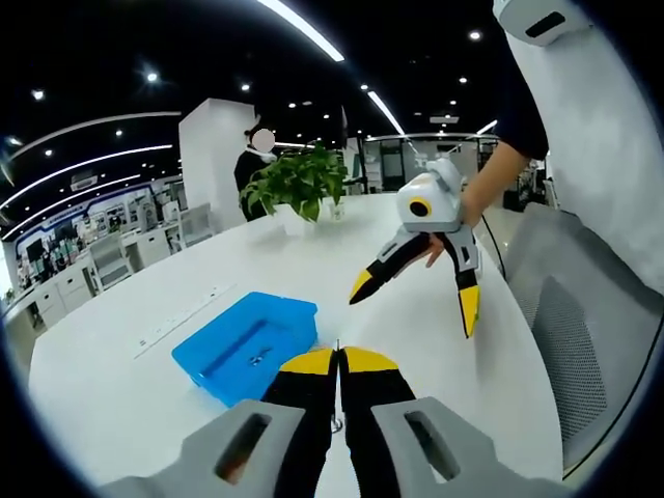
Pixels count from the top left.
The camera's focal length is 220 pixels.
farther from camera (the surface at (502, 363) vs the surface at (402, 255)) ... The surface at (402, 255).
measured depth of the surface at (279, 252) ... 25.7 inches.
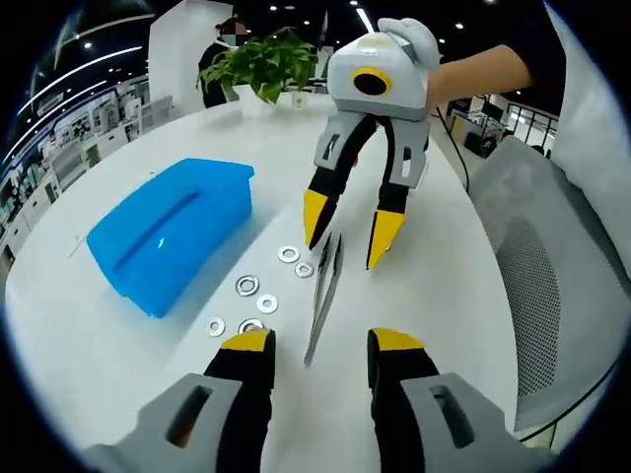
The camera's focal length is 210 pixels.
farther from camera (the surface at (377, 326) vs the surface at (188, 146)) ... The surface at (188, 146).
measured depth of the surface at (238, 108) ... 31.7 inches.
